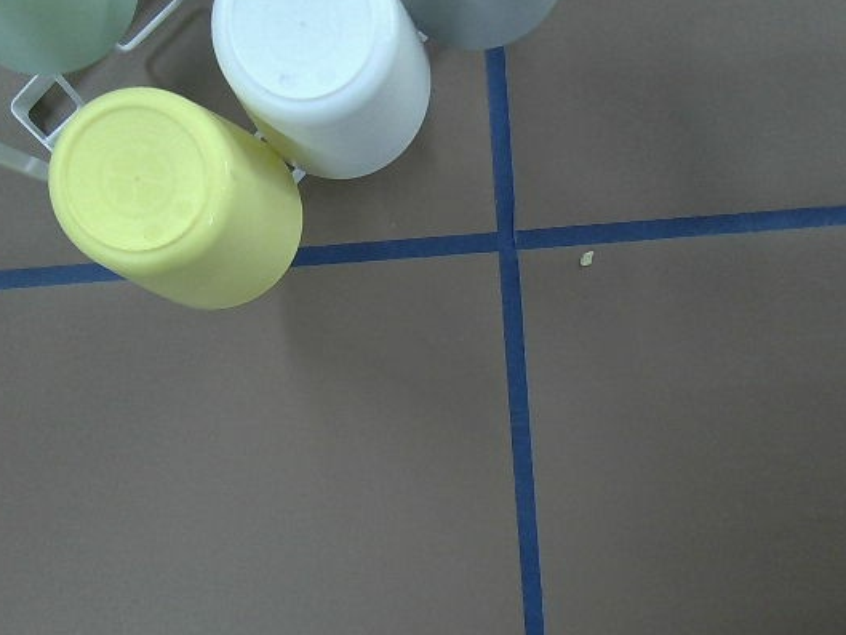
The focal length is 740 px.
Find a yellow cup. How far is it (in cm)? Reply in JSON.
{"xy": [165, 192], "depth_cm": 22.5}
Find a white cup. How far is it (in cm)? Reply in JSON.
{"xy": [319, 48], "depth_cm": 22.4}
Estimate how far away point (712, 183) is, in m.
0.37
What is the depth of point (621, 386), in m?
0.38
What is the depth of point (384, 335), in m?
0.38
